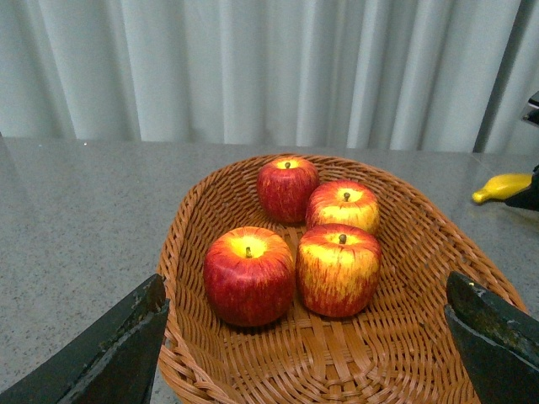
<question>The wicker basket @ (392, 353) or the red-and-yellow apple @ (287, 180), farther from camera?</question>
<answer>the red-and-yellow apple</answer>
<question>teleop here, will the red-and-yellow apple @ (287, 180) fit between the pads at 40 millimeters open?</question>
<answer>no</answer>
<question>Q: distance between the bright yellow banana @ (502, 185) and the red-and-yellow apple @ (287, 180)? Use millimetres.</question>
<answer>approximately 324 millimeters</answer>
